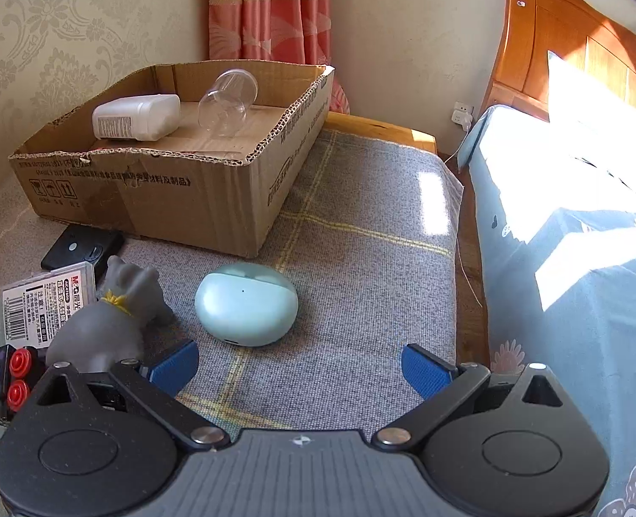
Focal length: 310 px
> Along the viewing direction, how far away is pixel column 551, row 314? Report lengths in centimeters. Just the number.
45.0
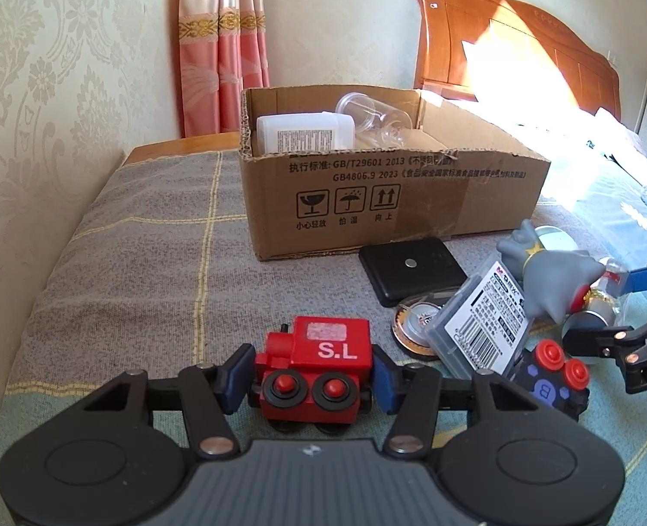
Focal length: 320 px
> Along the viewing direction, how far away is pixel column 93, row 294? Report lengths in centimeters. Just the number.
17.6
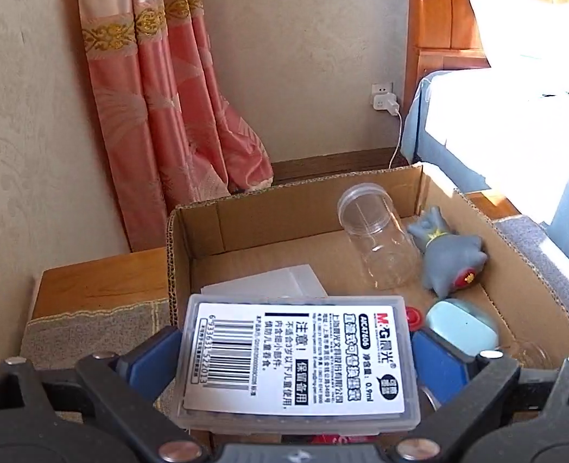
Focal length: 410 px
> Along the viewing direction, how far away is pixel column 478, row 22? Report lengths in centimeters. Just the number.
108.6
